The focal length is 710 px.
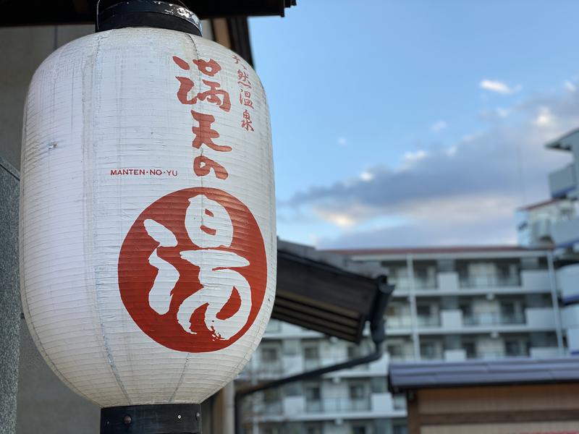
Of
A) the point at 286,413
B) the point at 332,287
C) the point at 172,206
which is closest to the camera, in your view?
the point at 172,206

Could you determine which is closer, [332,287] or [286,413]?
[332,287]

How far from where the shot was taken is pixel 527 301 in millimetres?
44844

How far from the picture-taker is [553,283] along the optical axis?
4331 centimetres

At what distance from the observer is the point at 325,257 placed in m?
7.88

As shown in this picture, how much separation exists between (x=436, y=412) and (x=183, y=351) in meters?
6.17

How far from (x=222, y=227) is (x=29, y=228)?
808 mm

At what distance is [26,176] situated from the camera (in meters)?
3.04

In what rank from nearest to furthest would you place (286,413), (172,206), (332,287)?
(172,206) → (332,287) → (286,413)

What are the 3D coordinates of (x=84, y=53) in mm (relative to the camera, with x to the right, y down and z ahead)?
(-883, -702, 3059)

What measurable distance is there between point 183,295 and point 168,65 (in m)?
0.99

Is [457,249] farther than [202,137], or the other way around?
[457,249]

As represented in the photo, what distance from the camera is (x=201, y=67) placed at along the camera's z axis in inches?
122

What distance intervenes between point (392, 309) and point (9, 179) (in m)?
42.5

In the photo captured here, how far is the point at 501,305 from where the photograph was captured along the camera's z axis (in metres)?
45.2

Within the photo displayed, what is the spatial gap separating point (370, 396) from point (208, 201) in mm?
41711

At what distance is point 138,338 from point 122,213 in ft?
1.61

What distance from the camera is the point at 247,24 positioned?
450 inches

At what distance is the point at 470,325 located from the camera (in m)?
44.5

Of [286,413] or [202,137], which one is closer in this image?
[202,137]

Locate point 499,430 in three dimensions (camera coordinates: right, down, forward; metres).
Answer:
(2.46, 2.50, 8.31)

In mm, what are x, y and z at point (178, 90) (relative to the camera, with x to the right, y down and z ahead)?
(-465, -531, 2975)

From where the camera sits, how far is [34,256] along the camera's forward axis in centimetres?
290
